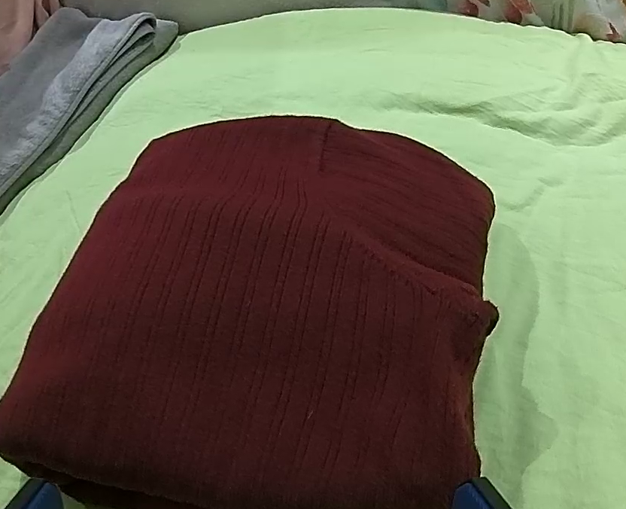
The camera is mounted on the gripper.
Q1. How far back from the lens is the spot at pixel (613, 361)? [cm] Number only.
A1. 19.8

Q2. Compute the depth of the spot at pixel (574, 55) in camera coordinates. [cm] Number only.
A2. 41.1

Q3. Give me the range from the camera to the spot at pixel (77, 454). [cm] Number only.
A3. 15.8

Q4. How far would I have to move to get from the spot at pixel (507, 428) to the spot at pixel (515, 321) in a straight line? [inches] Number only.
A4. 2.6

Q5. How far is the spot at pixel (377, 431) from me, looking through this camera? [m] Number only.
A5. 0.154

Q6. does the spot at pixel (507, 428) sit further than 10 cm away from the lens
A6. yes

